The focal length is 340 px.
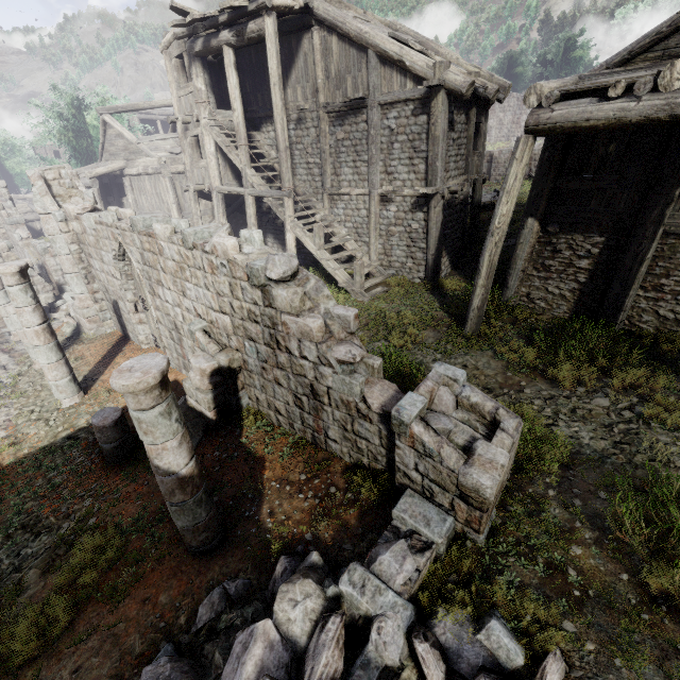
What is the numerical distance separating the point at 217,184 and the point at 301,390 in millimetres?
13013

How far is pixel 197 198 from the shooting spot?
56.3ft

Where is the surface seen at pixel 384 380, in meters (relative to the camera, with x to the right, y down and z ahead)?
(0.73, 0.68, 5.66)

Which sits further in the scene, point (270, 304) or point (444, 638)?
point (270, 304)

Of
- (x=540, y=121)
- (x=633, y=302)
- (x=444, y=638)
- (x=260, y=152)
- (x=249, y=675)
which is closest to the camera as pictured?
(x=249, y=675)

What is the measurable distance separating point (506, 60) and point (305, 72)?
2929 inches

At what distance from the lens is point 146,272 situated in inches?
353

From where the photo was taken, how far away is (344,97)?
466 inches

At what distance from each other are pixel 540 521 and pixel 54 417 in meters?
11.0

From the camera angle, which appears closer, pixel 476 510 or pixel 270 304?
pixel 476 510

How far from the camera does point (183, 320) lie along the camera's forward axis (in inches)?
338

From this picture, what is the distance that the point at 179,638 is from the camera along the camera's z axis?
410 centimetres

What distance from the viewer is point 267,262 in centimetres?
548

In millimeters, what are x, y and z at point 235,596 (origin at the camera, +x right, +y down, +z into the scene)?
(-1347, 3302, 4375)

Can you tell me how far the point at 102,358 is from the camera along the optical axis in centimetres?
1139

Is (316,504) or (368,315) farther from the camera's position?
(368,315)

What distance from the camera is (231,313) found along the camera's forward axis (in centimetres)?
688

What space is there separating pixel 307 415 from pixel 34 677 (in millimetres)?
4651

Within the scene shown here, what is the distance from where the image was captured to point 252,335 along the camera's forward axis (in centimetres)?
664

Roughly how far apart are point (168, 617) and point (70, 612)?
1.37 meters

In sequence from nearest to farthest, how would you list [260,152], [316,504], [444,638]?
[444,638]
[316,504]
[260,152]

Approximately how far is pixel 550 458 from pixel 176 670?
5.68 m

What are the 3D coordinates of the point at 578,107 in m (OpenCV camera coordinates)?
(4.65, -4.53, 6.63)
